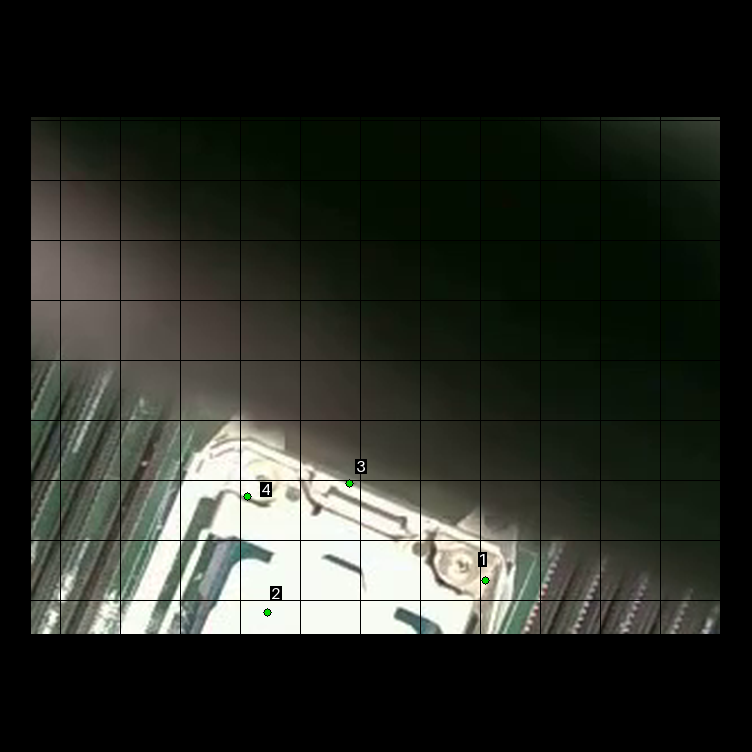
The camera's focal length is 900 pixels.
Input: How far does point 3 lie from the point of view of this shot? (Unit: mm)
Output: About 192 mm
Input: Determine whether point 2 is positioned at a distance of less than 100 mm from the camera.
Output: No
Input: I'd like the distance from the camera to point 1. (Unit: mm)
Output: About 195 mm
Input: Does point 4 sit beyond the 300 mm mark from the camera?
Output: No
